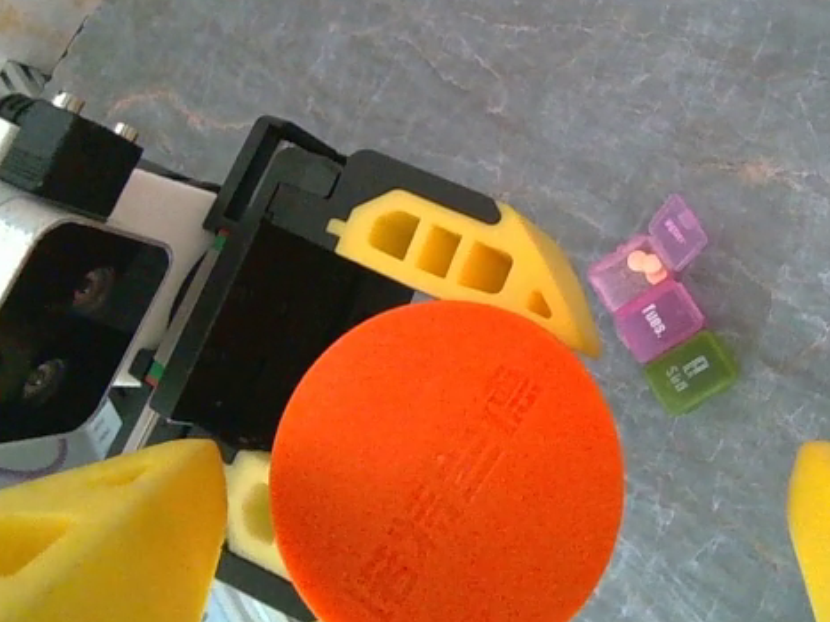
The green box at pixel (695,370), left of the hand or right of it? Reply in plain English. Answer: To line up with the green box at pixel (695,370), the gripper must shift right.
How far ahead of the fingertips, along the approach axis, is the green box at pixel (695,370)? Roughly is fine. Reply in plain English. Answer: The green box at pixel (695,370) lies ahead of the gripper tips, along the gripper axis, by 0.20 m.
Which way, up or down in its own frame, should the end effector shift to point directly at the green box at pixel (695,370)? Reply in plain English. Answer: In gripper coordinates, pointing straight at the green box at pixel (695,370) requires the gripper to move down.
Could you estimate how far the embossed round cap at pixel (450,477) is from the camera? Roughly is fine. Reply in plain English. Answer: The range from the camera to the embossed round cap at pixel (450,477) is 0.10 m.
